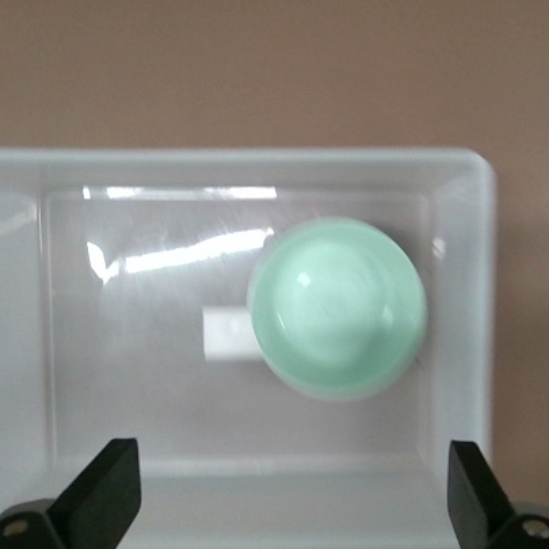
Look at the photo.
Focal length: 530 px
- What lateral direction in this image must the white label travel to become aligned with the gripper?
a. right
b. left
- a. right
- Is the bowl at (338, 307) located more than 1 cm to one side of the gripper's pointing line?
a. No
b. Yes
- b. Yes
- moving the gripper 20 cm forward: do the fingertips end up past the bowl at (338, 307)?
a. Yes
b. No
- b. No
